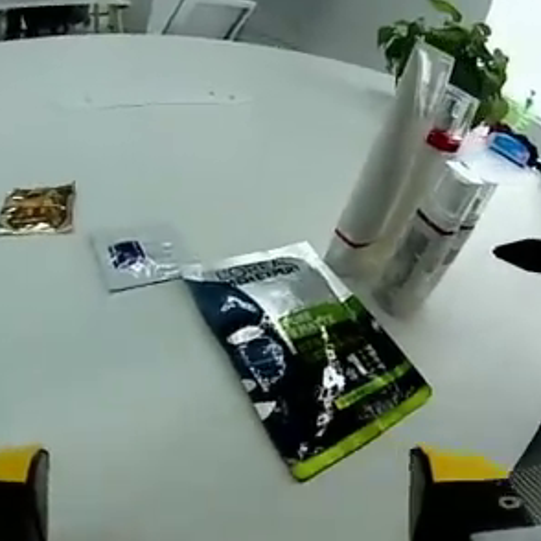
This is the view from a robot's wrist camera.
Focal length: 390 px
- Compared with the small silvery packet at pixel (x=138, y=256), is the potted green plant closer to the camera or farther from it?
- Farther.
- Assuming the camera doesn't move, which way should the small silvery packet at pixel (x=138, y=256) be pushed sideways so it sits in the horizontal centre of the image?
- Right.
- Tell me whether the small silvery packet at pixel (x=138, y=256) is left or right of the potted green plant in the image.
- Left.
- Which way must the small gold foil packet at pixel (x=32, y=210) move to reach the potted green plant, left or right?
- Right.
- In this wrist-camera image, is the small gold foil packet at pixel (x=32, y=210) farther from the camera than the potted green plant or closer to it?
- Closer.
- Compared with the small silvery packet at pixel (x=138, y=256), is the potted green plant down or up in the picture?
- Up.
- What vertical direction in the picture is the small gold foil packet at pixel (x=32, y=210) from the potted green plant, up or down?
- Down.
- In this gripper camera view, is the small silvery packet at pixel (x=138, y=256) too wide to fit between fingers that open to 10 centimeters?
- Nope.
